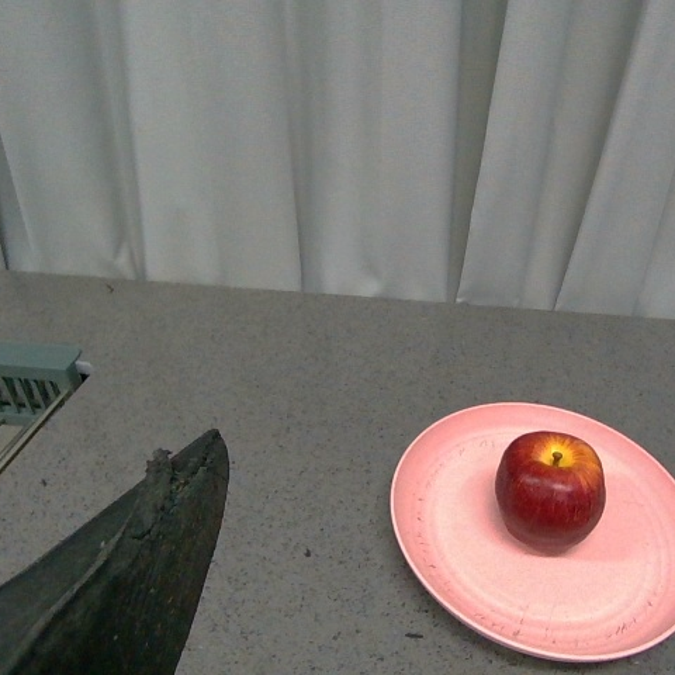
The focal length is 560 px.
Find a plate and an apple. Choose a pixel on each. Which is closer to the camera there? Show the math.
Plate: at (449, 521), depth ~ 42.5 cm
Apple: at (550, 488), depth ~ 37.2 cm
Comparison: 37.2 < 42.5
Answer: apple
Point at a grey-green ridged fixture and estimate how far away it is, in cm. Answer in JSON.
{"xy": [4, 387], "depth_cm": 59.3}
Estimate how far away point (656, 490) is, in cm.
44.2
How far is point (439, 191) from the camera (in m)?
0.65
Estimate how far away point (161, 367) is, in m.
0.59
